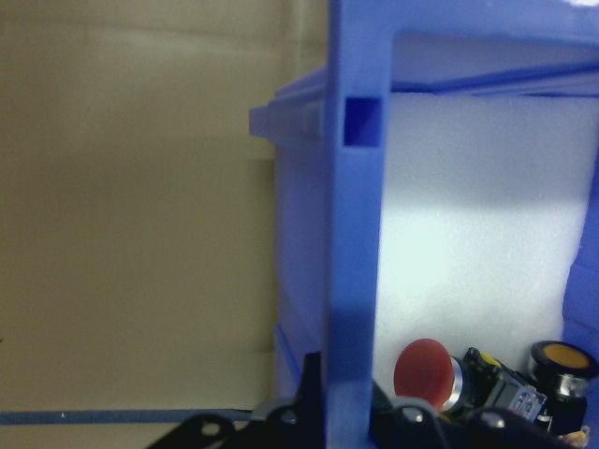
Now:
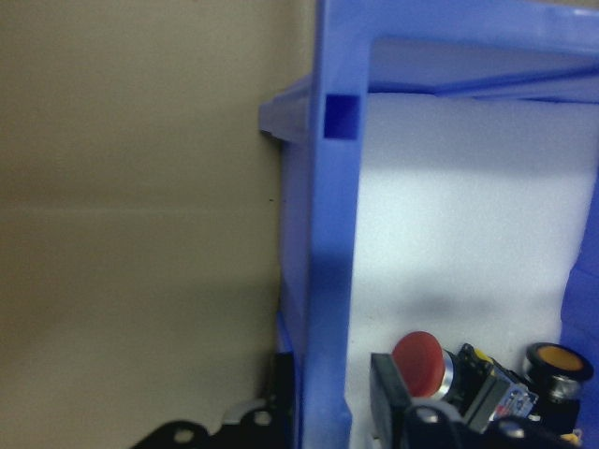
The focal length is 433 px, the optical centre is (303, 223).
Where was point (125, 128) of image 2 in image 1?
out of view
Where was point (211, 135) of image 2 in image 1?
out of view
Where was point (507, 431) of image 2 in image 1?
on the gripper
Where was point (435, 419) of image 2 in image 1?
on the gripper
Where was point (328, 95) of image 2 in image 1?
moved
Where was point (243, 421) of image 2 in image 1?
on the gripper
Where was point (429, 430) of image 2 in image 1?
on the gripper
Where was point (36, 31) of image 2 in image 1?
out of view
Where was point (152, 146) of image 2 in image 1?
out of view
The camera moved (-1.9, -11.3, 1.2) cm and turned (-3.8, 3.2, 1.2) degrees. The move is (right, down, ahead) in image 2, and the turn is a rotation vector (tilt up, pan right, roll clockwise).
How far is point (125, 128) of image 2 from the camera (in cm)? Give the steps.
Same point in image 1: out of view, so can't triangulate
Depth ≈ 21.7 cm
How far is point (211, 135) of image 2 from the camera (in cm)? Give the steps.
Same point in image 1: out of view, so can't triangulate
Depth ≈ 22.6 cm
